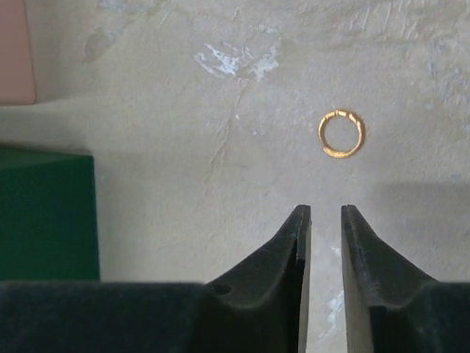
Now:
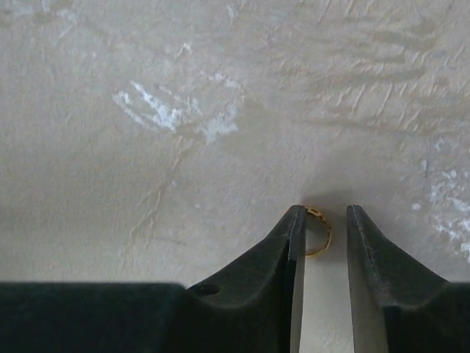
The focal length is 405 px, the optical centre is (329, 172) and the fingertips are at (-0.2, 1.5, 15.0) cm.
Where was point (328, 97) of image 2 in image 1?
[342, 24]
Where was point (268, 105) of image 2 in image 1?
[299, 41]
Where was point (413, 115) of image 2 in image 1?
[413, 25]
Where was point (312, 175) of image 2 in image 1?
[338, 92]
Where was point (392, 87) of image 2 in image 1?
[391, 5]
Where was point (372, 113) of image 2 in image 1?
[378, 31]
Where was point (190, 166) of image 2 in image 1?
[247, 101]
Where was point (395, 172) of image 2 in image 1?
[405, 78]
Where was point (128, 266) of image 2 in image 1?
[209, 191]
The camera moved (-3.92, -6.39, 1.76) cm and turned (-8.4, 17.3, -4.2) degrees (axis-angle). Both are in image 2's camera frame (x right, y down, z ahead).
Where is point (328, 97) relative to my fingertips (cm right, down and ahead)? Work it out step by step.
Same point in image 1: (342, 24)
Lens distortion: small
With the camera's turn undone = (342, 24) rotated by (8.4, -17.3, 4.2) degrees = (228, -58)
Shift in y = -58 − 97 = -155 px
Pixels from centre = -58 − 172 = -230 px
Depth = (focal length × move down − pixels from centre × move ahead) ÷ shift = (405 × (-6.39) − (-230) × 1.76) ÷ (-155) = (-2587.95 − (-404.8)) ÷ (-155) = -2183.15 ÷ (-155) = 14.1 cm
Right of the camera = (x − centre x) × depth ÷ focal length = (328 − 329) × 14.1 ÷ 405 = 0.0 cm
Down from the camera = (y − centre y) × depth ÷ focal length = (97 − 172) × 14.1 ÷ 405 = -2.6 cm
Offset = (right, down, depth) − fingertips = (0.0, -2.6, 14.1) − (-0.2, 1.5, 15.0) = (0.2, -4.1, -0.9) cm
Is that point where the fingertips would close? no
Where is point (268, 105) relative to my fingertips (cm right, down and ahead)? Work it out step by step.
Same point in image 1: (299, 41)
Lens distortion: small
With the camera's turn undone = (299, 41) rotated by (8.4, -17.3, 4.2) degrees = (177, -48)
Shift in y = -48 − 105 = -153 px
Pixels from centre = -48 − 172 = -220 px
Depth = (focal length × move down − pixels from centre × move ahead) ÷ shift = (405 × (-6.39) − (-220) × 1.76) ÷ (-153) = (-2587.95 − (-387.2)) ÷ (-153) = -2200.75 ÷ (-153) = 14.4 cm
Right of the camera = (x − centre x) × depth ÷ focal length = (268 − 329) × 14.4 ÷ 405 = -2.2 cm
Down from the camera = (y − centre y) × depth ÷ focal length = (105 − 172) × 14.4 ÷ 405 = -2.4 cm
Offset = (right, down, depth) − fingertips = (-2.2, -2.4, 14.4) − (-0.2, 1.5, 15.0) = (-2.0, -3.9, -0.6) cm
Is that point where the fingertips would close? no
